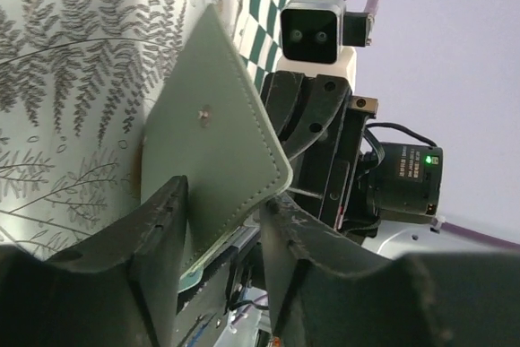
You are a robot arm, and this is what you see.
Is the robot's tool lined up with the soft teal-edged bi-fold card holder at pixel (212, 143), allowing 2.8 cm of error? Answer: Yep
Tell me the along-axis distance from the gripper's tips to the soft teal-edged bi-fold card holder. Answer: Close to 0.7 cm.
